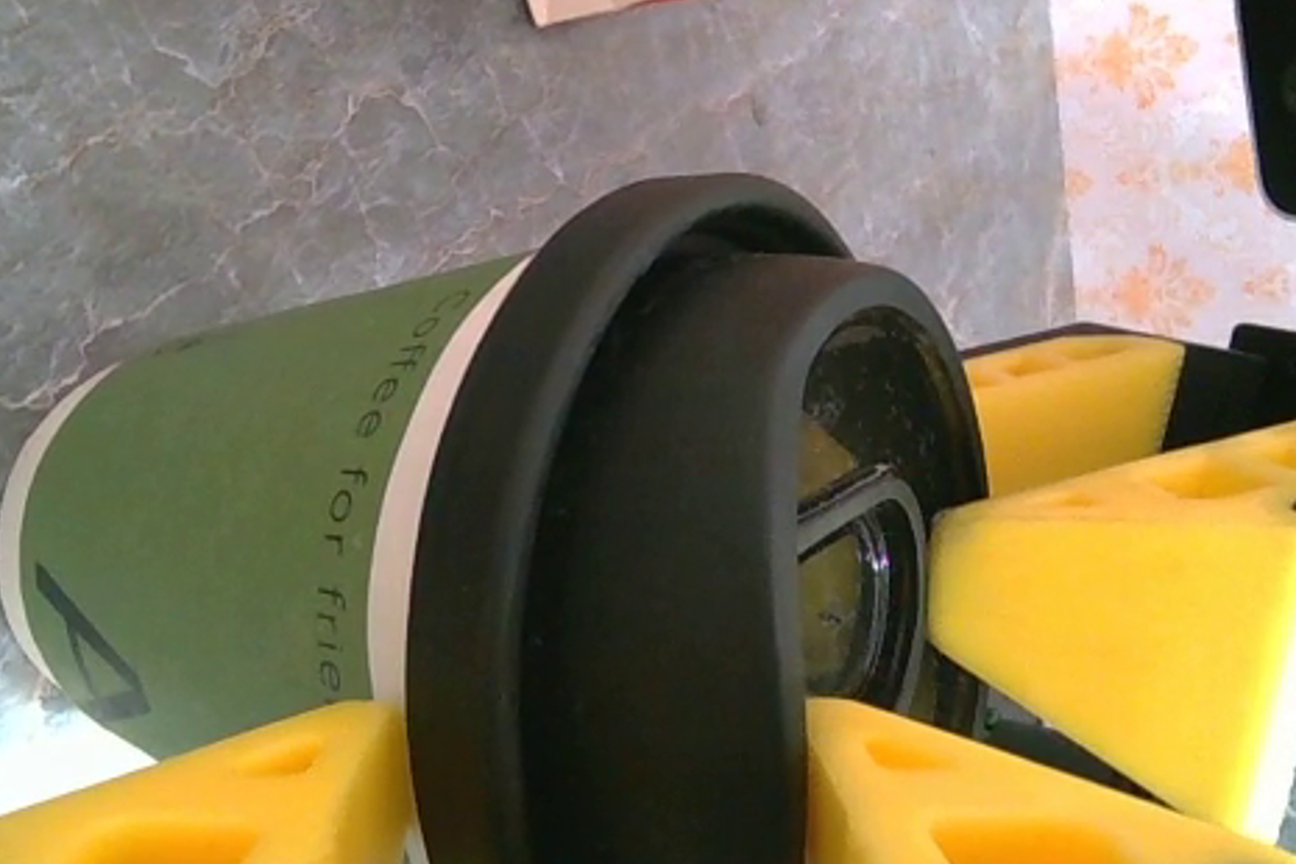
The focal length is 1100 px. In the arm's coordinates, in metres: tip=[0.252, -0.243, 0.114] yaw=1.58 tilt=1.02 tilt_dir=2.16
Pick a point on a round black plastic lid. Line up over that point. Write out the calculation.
Round black plastic lid: at (614, 597)
Where the gripper would land: (66, 625)
Error right in the image ~ -0.007 m (as if seen from straight overhead; perspective puts the point's pixel right of the landing spot)
Error up in the image ~ 0.015 m
Image right, in the arm's axes = (cos(yaw), sin(yaw)) = (cos(1.58), sin(1.58)) = (-0.009, 1.000)
Image up, in the arm's axes = (-sin(yaw), cos(yaw)) = (-1.000, -0.009)
Move = error right * image right + error up * image up = -0.007 * (-0.009, 1.000) + 0.015 * (-1.000, -0.009) = (-0.015, -0.007) m
New position = tip + move = (0.252, -0.243) + (-0.015, -0.007) = (0.237, -0.250) m
Length of the move = sqrt((-0.015)**2 + (-0.007)**2) = 0.017 m
Lined up to begin with (within 0.02 m)? 0.017 < 0.02, so yes
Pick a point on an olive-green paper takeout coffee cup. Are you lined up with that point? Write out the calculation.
Olive-green paper takeout coffee cup: at (238, 514)
Where the gripper would land: (66, 625)
Error right in the image ~ -0.009 m (as if seen from straight overhead; perspective puts the point's pixel right of the landing spot)
Error up in the image ~ 0.019 m
Image right, in the arm's axes = (cos(yaw), sin(yaw)) = (cos(1.58), sin(1.58)) = (-0.009, 1.000)
Image up, in the arm's axes = (-sin(yaw), cos(yaw)) = (-1.000, -0.009)
Move = error right * image right + error up * image up = -0.009 * (-0.009, 1.000) + 0.019 * (-1.000, -0.009) = (-0.019, -0.009) m
New position = tip + move = (0.252, -0.243) + (-0.019, -0.009) = (0.233, -0.252) m
Length of the move = sqrt((-0.019)**2 + (-0.009)**2) = 0.021 m
Lined up (within 0.02 m)? 0.021 >= 0.02, so no
